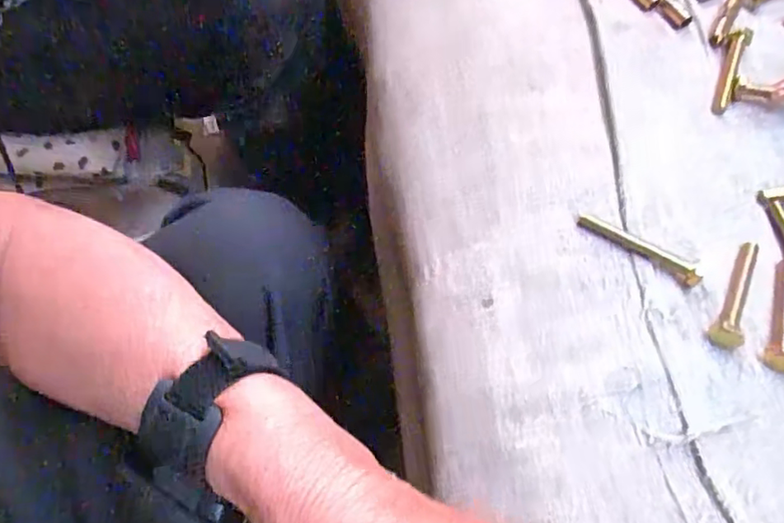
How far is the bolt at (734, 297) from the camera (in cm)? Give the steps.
Edge pixels: (758, 245), (718, 347)
True size ≈ 5.4 cm
Size in the image = √((758 − 718)² + (347 − 245)²) = 110 px
Focal length ≈ 570 px
Distance = focal length × true size ÷ size in the image = 570 × 5.4 ÷ 110 = 28.0 cm
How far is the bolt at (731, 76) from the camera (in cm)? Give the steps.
Edge pixels: (742, 28), (717, 115)
True size ≈ 5.7 cm
Size in the image = √((742 − 717)² + (115 − 28)²) = 91 px
Distance = focal length × true size ÷ size in the image = 570 × 5.7 ÷ 91 = 35.7 cm
